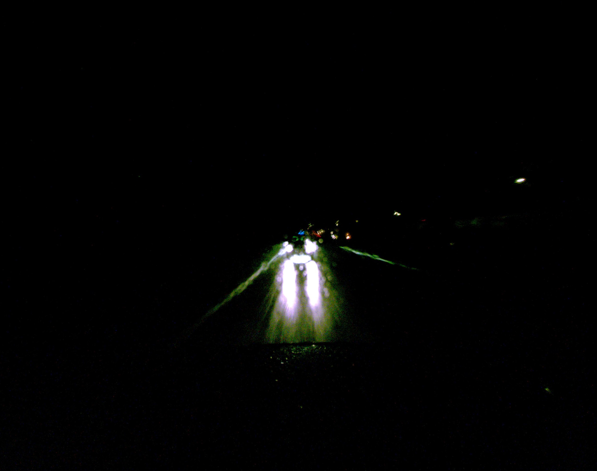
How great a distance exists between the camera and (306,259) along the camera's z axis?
1294 centimetres

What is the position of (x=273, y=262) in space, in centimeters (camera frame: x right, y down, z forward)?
(-160, 156, 1294)

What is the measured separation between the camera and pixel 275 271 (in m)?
9.80

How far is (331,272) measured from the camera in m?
9.23

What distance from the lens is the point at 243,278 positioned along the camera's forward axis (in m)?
7.68

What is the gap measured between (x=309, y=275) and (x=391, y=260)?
224 inches

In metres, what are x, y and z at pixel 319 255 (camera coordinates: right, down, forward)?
(1.57, 1.41, 16.44)

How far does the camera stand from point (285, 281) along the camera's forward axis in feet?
25.2

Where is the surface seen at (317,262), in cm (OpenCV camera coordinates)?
(109, 148, 1253)

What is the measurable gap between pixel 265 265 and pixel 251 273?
2457mm

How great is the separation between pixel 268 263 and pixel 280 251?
7465mm

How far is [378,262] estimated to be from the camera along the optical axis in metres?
12.1

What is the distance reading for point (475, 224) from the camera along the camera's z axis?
20.2 m

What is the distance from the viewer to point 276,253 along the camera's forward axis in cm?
1703

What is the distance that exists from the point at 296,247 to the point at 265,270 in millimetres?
3396

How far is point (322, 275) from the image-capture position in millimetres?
8706
